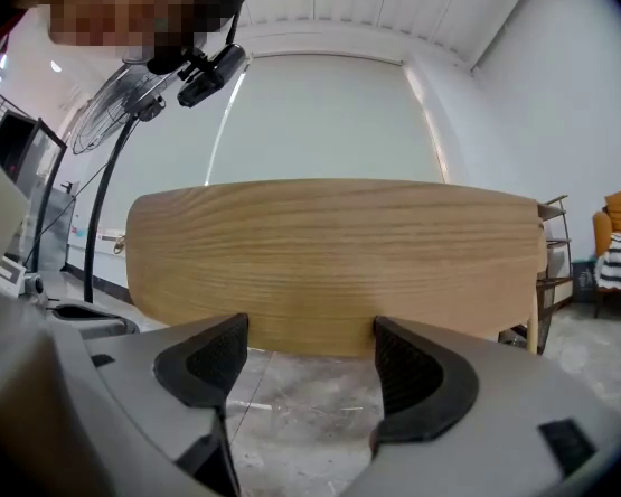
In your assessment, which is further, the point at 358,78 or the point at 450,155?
the point at 358,78

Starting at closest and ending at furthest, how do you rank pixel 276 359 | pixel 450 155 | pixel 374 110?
pixel 276 359 → pixel 450 155 → pixel 374 110

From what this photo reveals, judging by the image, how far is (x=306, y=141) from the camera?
110.4 centimetres

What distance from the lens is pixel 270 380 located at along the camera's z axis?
0.45 m

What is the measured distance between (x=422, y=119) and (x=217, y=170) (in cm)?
185.0

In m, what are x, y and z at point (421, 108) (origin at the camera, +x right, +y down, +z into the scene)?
(1.106, -1.358, 1.175)

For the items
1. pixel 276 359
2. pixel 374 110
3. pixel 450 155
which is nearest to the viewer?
pixel 276 359

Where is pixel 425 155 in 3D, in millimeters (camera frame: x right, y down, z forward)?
(944, -741, 1107)

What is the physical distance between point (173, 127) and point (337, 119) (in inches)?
61.87

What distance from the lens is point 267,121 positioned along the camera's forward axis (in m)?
1.13

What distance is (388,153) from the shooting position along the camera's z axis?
109.9 cm

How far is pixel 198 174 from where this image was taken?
3.547 ft

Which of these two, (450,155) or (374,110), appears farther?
(374,110)

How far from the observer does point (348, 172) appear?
1.08 metres

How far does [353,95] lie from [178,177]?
166.8cm

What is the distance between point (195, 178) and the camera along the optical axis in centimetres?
107.8

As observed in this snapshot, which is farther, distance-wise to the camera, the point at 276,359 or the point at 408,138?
the point at 408,138

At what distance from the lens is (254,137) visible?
3.646ft

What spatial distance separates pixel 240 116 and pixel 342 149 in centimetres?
92.9

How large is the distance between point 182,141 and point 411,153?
1.95 meters

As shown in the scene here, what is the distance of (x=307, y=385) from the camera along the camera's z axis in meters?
0.44

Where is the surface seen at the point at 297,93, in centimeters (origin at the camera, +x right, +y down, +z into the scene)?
(-12.1, -137.9, 116.9)

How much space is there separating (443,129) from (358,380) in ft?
5.85
